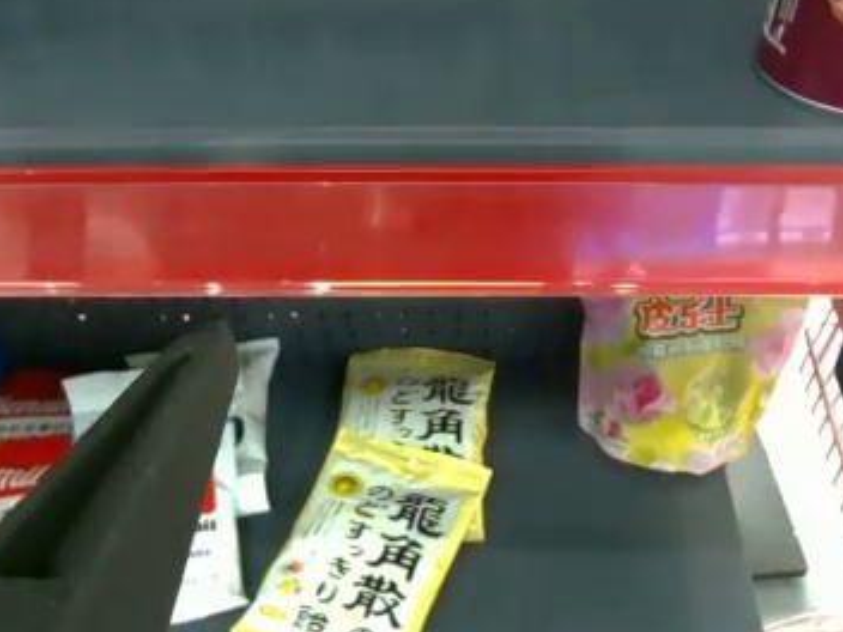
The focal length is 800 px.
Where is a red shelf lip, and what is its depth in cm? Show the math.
Pixel: (427, 228)
Endpoints: (414, 171), (414, 288)
Size in pixels = 288 - 171 = 117 px
Actual size ≈ 3.7 cm
Distance = focal length × actual size / size in pixels = 800 × 3.7 / 117 = 25.3 cm
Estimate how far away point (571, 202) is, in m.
0.245
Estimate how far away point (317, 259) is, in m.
0.253
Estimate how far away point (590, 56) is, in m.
0.280
